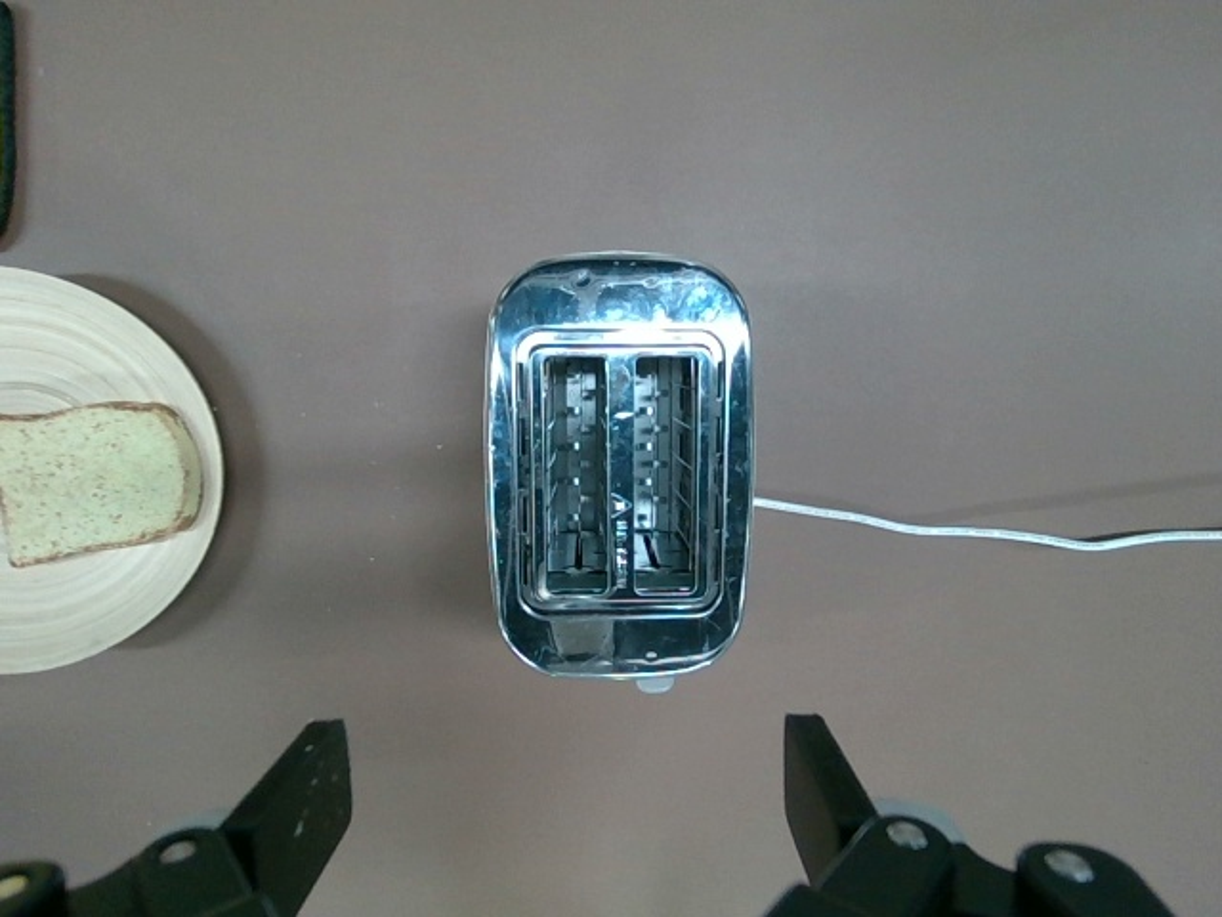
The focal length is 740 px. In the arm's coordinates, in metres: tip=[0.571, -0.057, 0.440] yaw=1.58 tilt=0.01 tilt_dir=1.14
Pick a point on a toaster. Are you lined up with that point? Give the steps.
Toaster: at (623, 470)
Going straight down, the gripper lands at: (588, 485)
Offset right in the image ≈ 0.022 m
Offset up in the image ≈ 0.022 m
Image right, in the arm's axes = (cos(yaw), sin(yaw)) = (cos(1.58), sin(1.58)) = (-0.009, 1.000)
Image up, in the arm's axes = (-sin(yaw), cos(yaw)) = (-1.000, -0.009)
Move = offset right · image right + offset up · image up = 0.022 · (-0.009, 1.000) + 0.022 · (-1.000, -0.009) = (-0.022, 0.022) m
New position = tip + move = (0.571, -0.057) + (-0.022, 0.022) = (0.549, -0.035) m
Length of the move = √((-0.022)² + 0.022²) = 0.031 m
Lined up (within 0.02 m)? 0.031 ≥ 0.02, so no
